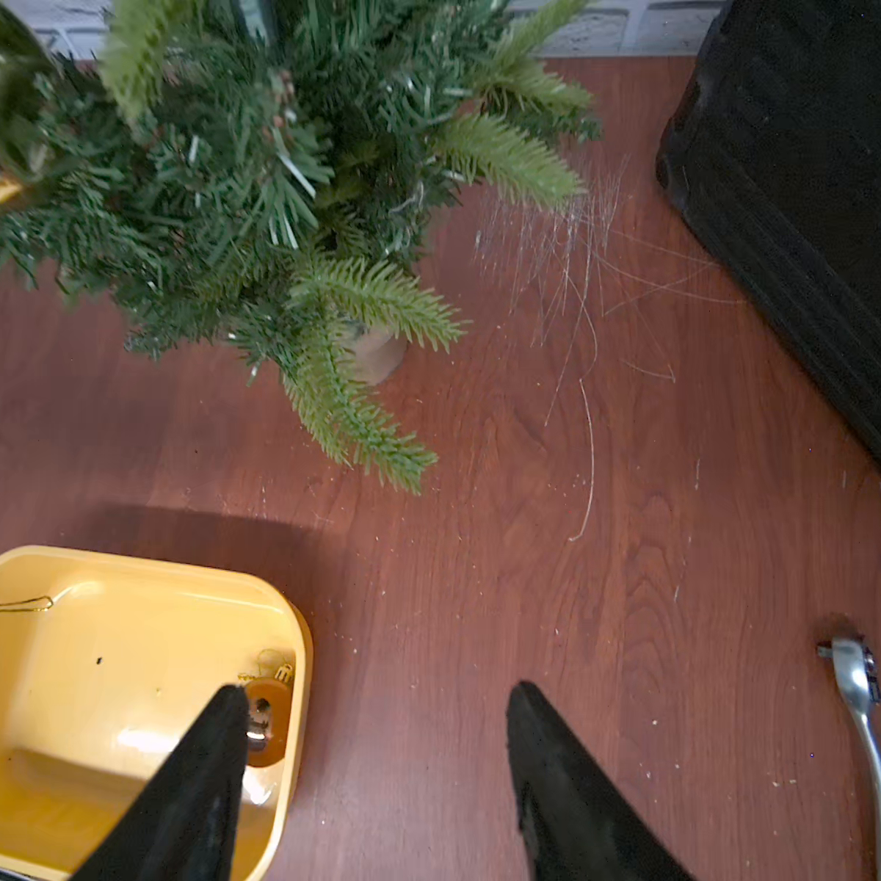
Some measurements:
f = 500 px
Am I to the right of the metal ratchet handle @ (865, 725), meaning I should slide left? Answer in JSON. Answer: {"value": false}
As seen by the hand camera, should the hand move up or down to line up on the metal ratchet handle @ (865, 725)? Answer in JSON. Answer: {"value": "down"}
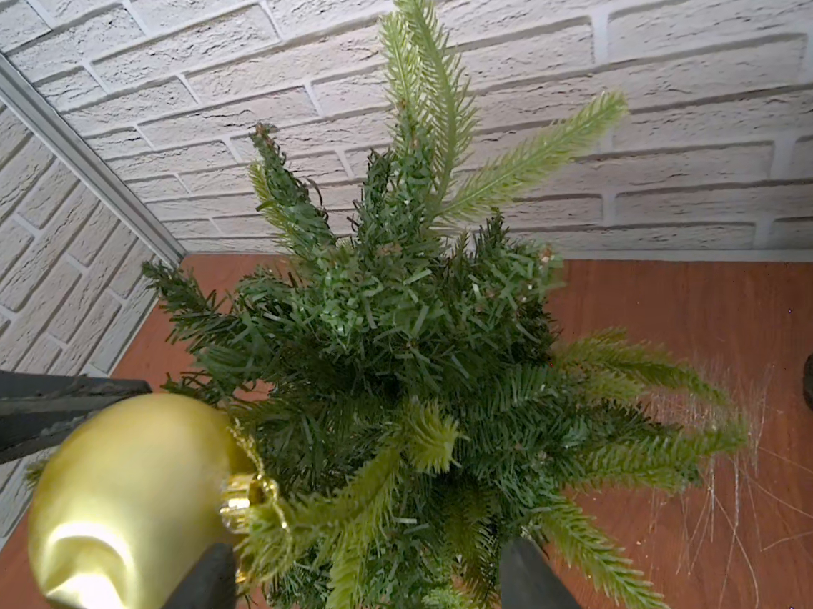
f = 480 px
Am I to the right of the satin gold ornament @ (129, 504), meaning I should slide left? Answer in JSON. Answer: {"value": true}
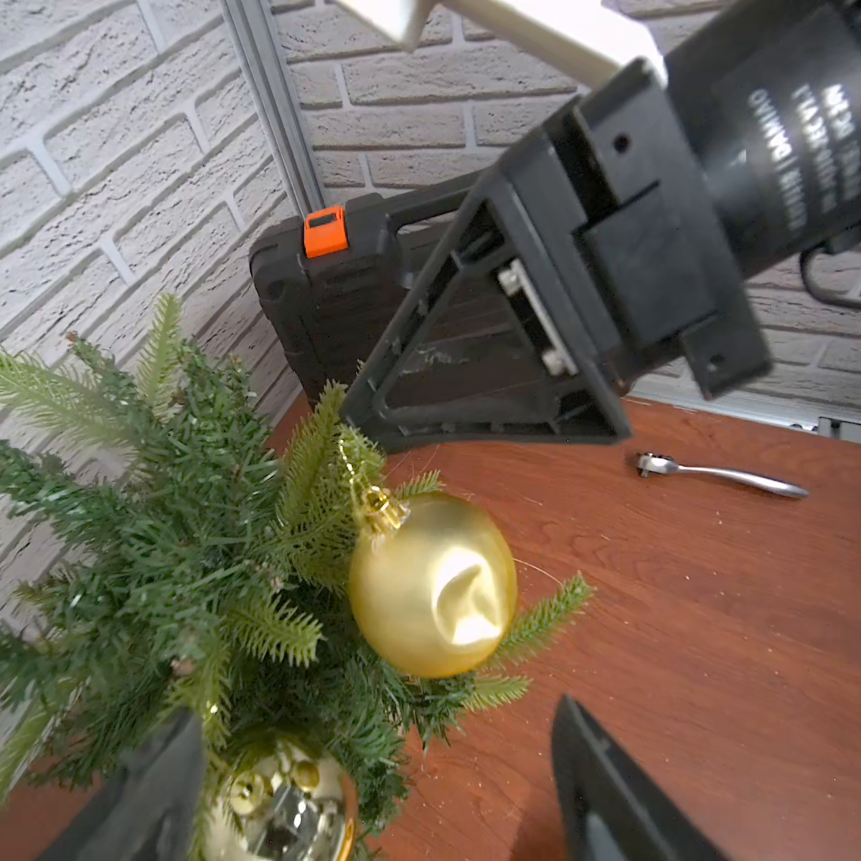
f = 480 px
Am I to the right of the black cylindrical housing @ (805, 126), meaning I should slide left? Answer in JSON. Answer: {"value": false}
